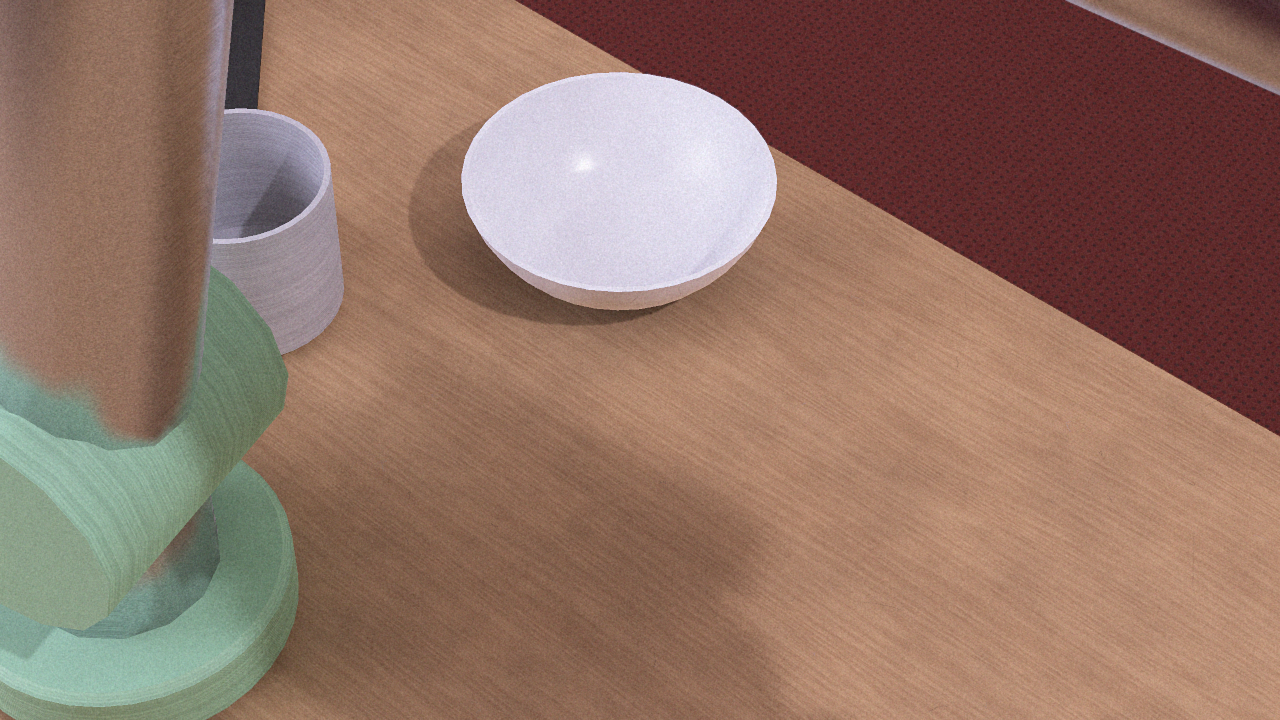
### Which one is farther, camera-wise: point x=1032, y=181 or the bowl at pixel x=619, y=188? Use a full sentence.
Of point x=1032, y=181 and the bowl at pixel x=619, y=188, the one farther from the camera is point x=1032, y=181.

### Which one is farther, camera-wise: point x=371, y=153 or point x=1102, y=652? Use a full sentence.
Of point x=371, y=153 and point x=1102, y=652, the one farther from the camera is point x=371, y=153.

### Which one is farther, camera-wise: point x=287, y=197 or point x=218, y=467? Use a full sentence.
Of point x=287, y=197 and point x=218, y=467, the one farther from the camera is point x=287, y=197.

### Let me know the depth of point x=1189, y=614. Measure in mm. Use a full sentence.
From the viewpoint of this photo, point x=1189, y=614 is 1038 mm away.

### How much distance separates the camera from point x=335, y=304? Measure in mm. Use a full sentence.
Relative to the camera, point x=335, y=304 sits at a depth of 1140 mm.

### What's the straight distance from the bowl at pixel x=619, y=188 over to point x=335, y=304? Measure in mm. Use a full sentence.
Measured point to point, the bowl at pixel x=619, y=188 and point x=335, y=304 are 159 mm apart.

